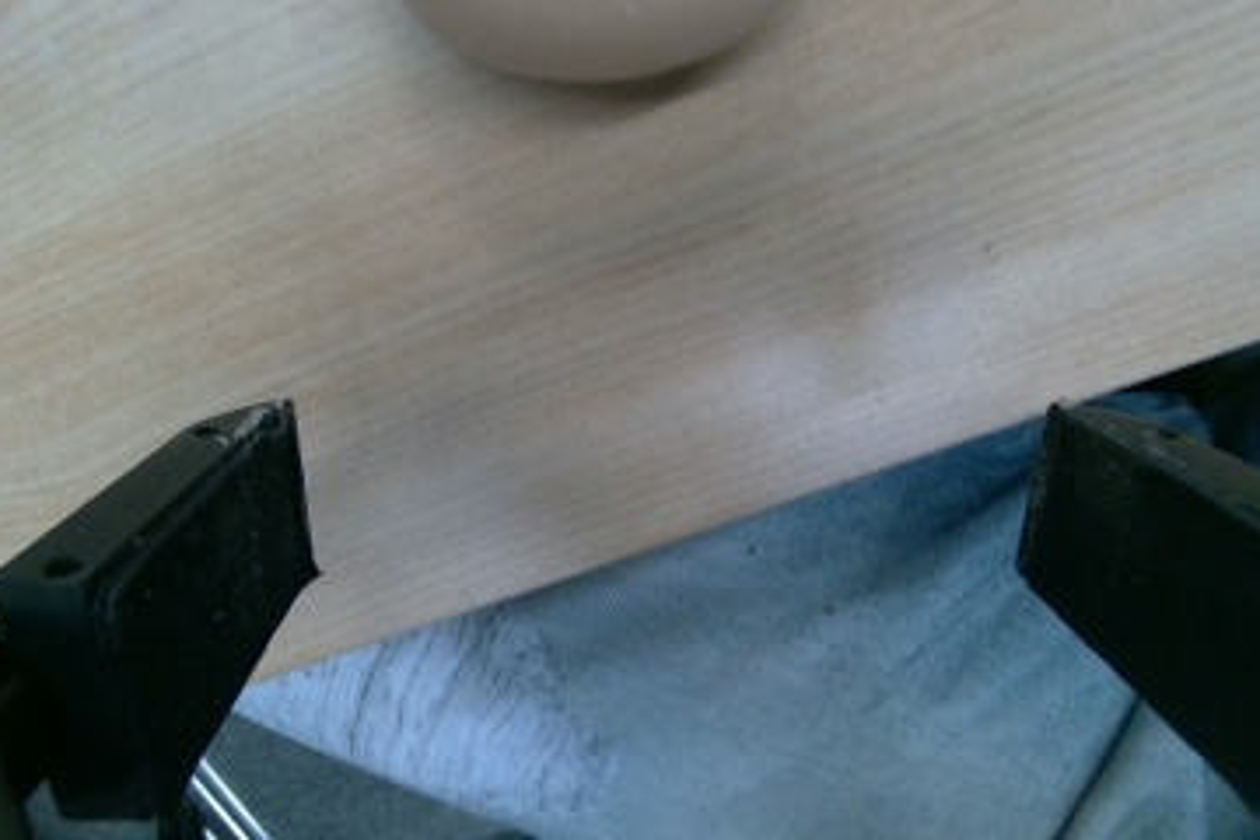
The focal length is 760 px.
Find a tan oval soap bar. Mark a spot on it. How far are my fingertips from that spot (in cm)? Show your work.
Where the fingertips would meet: at (652, 433), depth ~ 11.2 cm
Tan oval soap bar: at (544, 40), depth ~ 9.1 cm
Forward = object depth - fingertip depth = 9.1 - 11.2 = -2.1 cm
Right of the fingertips ~ -1.5 cm
Down from the fingertips ~ -4.8 cm
Straight-line distance = sqrt(forward**2 + right**2 + down**2) = sqrt((-2.1)**2 + (-1.5)**2 + (-4.8)**2) = 5.4 cm
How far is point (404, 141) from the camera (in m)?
0.103
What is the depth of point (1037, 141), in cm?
10.5
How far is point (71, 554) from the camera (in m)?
0.062
